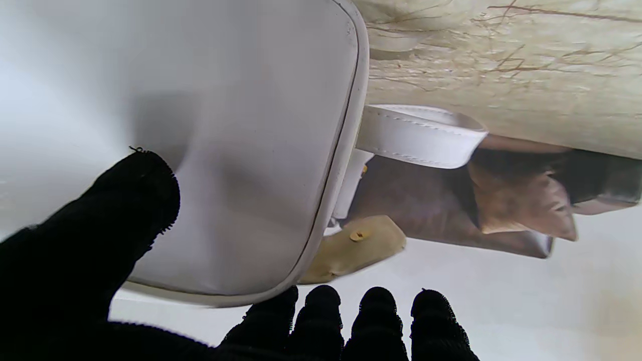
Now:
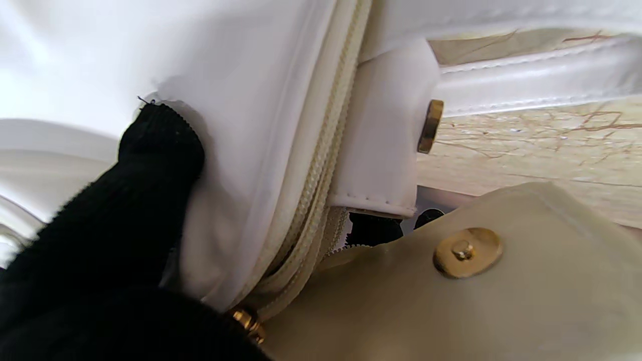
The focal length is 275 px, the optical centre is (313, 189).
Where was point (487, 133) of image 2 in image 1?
[426, 72]
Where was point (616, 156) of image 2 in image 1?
[519, 89]
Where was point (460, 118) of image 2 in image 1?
[405, 59]
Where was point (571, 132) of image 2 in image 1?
[488, 72]
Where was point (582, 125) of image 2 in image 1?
[497, 68]
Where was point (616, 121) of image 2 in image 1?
[520, 65]
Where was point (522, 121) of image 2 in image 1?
[453, 63]
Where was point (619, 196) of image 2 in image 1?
[519, 118]
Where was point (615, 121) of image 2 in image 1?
[519, 65]
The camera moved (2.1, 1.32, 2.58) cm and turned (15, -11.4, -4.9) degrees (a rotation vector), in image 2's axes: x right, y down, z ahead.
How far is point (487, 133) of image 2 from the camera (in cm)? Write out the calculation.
Match in image 1: (426, 72)
Lens distortion: small
Without the rotation = (426, 72) rotated by (-15, 11.4, 4.9) degrees = (493, 155)
Parallax in y = 155 - 133 = 22 px
Pixels from centre = 155 - 189 = -34 px
Depth = (focal length * move down - pixels from centre * move ahead) / parallax = (275 * 1.32 - (-34) * 2.58) / 22 = (363 - (-87.72)) / 22 = 450.72 / 22 = 20.5 cm
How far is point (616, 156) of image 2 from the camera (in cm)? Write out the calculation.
Match in image 1: (519, 89)
Lens distortion: too large to triangulate
Depth by eye ≈ 19.7 cm
